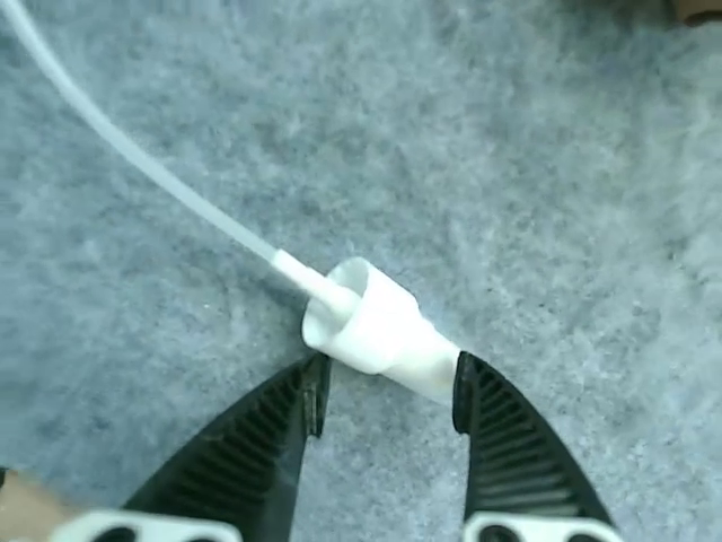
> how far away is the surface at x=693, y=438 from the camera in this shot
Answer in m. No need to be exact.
approximately 0.16 m
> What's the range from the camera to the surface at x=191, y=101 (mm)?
approximately 110 mm
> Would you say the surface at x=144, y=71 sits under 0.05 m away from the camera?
no
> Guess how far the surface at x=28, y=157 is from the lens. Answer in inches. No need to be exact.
approximately 4 in
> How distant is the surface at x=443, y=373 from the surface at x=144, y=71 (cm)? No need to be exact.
approximately 10 cm
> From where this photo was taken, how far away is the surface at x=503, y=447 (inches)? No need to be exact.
approximately 4 in
